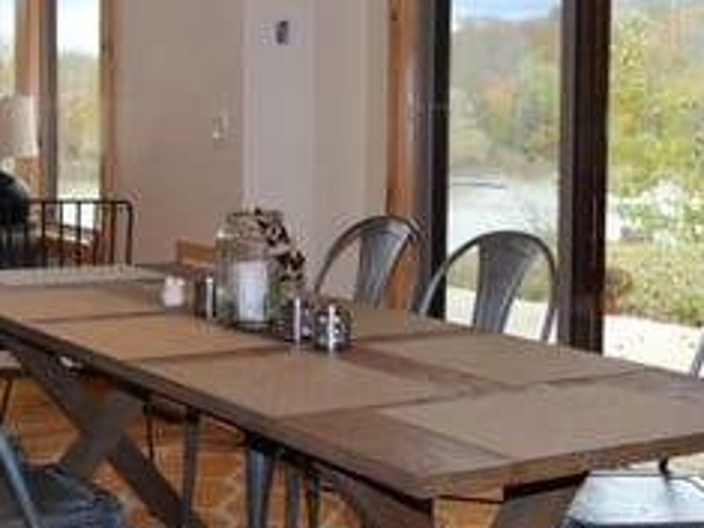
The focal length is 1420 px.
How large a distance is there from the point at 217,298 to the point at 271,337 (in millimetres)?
257

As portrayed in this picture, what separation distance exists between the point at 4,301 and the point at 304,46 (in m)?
2.62

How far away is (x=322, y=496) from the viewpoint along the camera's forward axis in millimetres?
4303

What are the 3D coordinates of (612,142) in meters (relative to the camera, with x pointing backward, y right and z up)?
(-4.45, 0.82, 0.38)

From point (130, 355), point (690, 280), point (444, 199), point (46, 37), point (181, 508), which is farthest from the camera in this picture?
point (46, 37)

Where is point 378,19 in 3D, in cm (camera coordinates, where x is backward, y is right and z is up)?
(-533, 10, 92)

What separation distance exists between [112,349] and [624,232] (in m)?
2.24

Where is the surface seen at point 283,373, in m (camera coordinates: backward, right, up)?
(-2.43, -0.12, -0.19)

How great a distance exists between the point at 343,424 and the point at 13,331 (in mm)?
1104

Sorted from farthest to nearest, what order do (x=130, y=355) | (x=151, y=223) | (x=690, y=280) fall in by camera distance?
(x=151, y=223) > (x=690, y=280) > (x=130, y=355)

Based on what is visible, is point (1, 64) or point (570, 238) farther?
point (1, 64)

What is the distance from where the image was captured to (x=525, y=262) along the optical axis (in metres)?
3.35

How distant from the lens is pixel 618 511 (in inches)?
102

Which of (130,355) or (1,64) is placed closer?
(130,355)

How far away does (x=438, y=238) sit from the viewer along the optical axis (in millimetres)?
5262

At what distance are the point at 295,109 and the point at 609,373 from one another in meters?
3.29

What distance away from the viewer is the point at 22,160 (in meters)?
7.63

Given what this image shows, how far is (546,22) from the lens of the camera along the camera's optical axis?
15.4 ft

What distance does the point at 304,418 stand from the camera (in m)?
2.07

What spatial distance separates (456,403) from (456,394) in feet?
0.23

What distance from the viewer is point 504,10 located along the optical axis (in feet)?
16.1

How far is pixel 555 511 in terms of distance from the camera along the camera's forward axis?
213 centimetres

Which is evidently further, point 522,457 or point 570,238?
point 570,238
